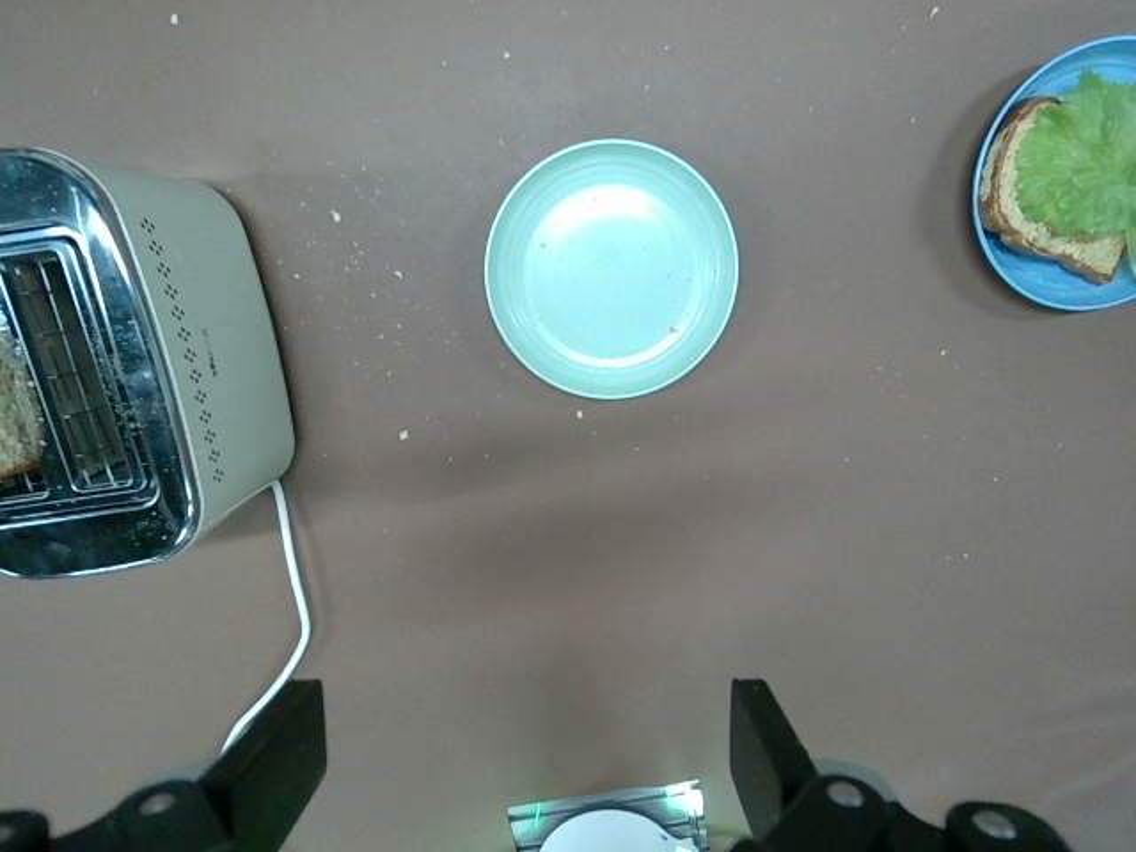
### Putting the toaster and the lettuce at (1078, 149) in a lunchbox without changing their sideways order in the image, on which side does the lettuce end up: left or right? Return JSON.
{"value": "right"}

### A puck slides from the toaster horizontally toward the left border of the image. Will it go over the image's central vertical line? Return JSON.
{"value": "no"}

